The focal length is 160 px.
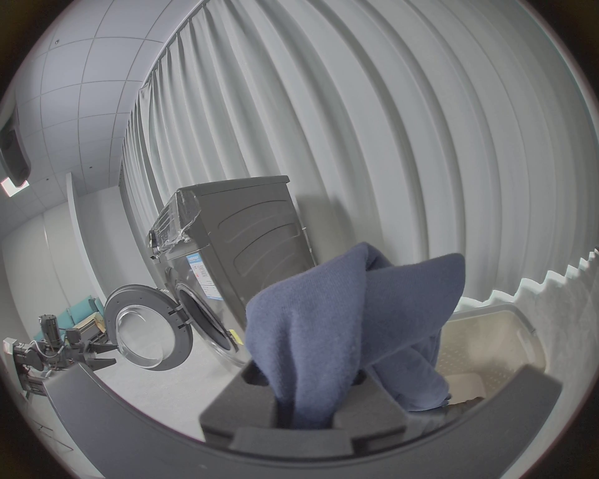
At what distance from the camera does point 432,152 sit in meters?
0.448

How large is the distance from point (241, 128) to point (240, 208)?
2.113ft

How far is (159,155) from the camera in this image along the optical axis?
3.712ft

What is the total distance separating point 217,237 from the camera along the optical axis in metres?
0.312

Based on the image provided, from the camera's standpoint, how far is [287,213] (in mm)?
543

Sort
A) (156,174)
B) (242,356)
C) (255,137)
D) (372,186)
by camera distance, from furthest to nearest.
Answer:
(156,174) → (255,137) → (372,186) → (242,356)

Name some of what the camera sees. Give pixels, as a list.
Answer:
- teal sofa [80,310]
- plain white wall [37,261]

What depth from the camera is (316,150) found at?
26.35 inches

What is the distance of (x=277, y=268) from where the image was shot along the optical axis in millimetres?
451

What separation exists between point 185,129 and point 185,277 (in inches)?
49.12

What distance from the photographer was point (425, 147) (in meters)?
0.463

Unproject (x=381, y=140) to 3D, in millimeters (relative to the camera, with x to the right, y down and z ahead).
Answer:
(307, -373, 517)

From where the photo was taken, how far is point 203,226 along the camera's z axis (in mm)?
291

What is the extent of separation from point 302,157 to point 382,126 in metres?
0.371

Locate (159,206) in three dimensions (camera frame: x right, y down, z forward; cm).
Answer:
(-139.5, -32.3, 127.6)

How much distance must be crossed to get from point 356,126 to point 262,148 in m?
0.478

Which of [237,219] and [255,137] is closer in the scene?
[237,219]

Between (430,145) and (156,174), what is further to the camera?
(156,174)
